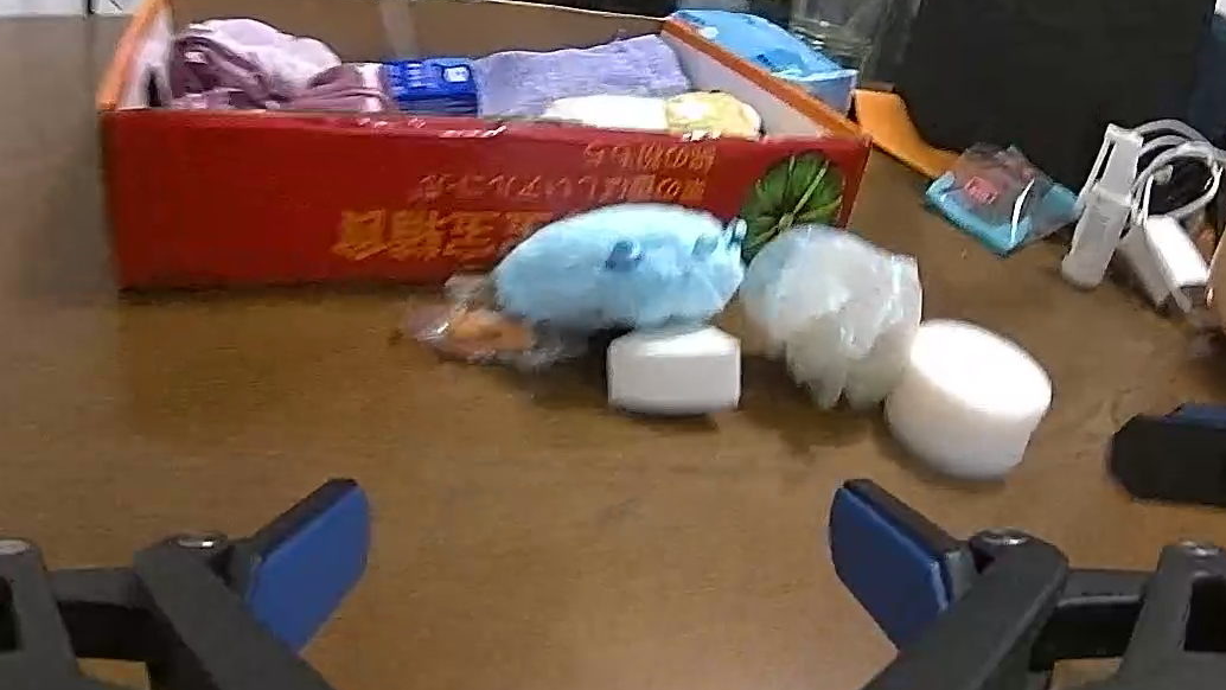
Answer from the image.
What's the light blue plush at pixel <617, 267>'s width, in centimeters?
About 4 centimeters across.
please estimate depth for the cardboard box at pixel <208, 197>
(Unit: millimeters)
Roughly 287 millimeters.
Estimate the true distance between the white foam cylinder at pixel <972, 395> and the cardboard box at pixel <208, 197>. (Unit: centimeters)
~27 centimeters
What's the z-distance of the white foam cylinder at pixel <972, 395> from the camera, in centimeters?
Close to 29 centimeters.
